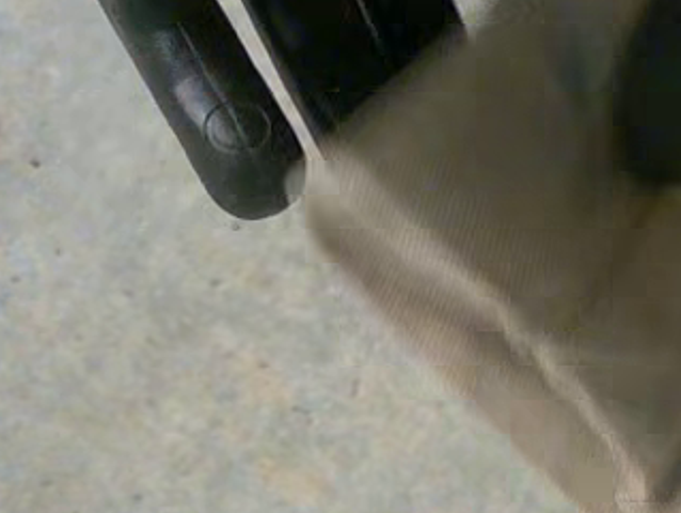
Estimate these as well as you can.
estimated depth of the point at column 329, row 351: 0.489m
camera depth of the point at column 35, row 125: 0.501m
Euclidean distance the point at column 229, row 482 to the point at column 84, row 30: 0.268m
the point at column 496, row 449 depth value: 0.480m
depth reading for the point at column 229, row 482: 0.497m
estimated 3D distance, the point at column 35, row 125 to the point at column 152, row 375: 0.156m
